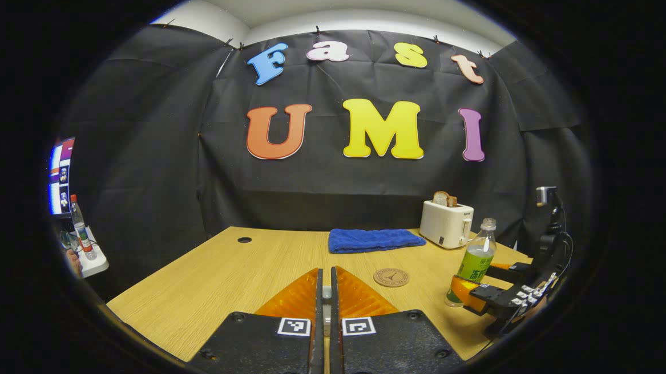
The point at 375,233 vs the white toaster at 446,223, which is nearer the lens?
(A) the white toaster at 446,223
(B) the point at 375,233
A
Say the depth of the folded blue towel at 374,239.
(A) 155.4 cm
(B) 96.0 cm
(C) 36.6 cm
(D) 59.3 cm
D
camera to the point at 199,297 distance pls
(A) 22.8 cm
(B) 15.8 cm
A
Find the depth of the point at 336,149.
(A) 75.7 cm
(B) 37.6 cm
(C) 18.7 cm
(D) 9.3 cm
A
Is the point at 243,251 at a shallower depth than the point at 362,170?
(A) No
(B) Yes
B
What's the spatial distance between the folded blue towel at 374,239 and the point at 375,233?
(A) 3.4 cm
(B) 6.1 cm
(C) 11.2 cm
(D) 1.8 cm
B
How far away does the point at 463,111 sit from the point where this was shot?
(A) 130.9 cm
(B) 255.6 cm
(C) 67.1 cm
C
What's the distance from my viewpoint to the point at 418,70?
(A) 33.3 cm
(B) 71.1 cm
B
